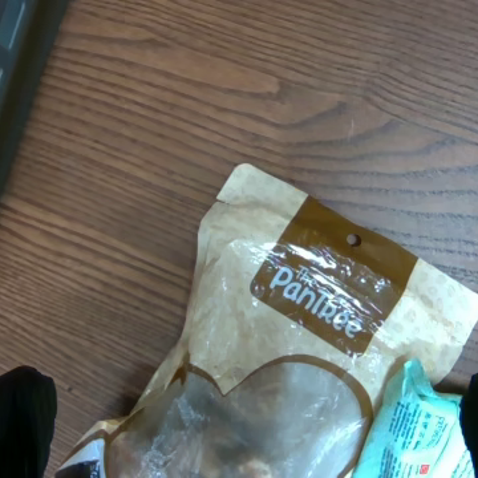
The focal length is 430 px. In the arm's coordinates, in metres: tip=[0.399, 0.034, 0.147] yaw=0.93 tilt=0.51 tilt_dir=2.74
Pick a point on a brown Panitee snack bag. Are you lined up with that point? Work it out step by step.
Brown Panitee snack bag: at (321, 306)
Spot straight below the gripper: (284, 315)
Error right in the image ≈ 0.019 m
Error up in the image ≈ 0.006 m
Image right, in the arm's axes = (cos(yaw), sin(yaw)) = (cos(0.93), sin(0.93)) = (0.598, 0.802)
Image up, in the arm's axes = (-sin(yaw), cos(yaw)) = (-0.802, 0.598)
Move = error right × image right + error up × image up = 0.019 × (0.598, 0.802) + 0.006 × (-0.802, 0.598) = (0.007, 0.019) m
New position = tip + move = (0.399, 0.034) + (0.007, 0.019) = (0.406, 0.053) m
Length of the move = √(0.007² + 0.019²) = 0.02025 m
Lined up (within 0.02 m)? 0.02025 ≥ 0.02, so no
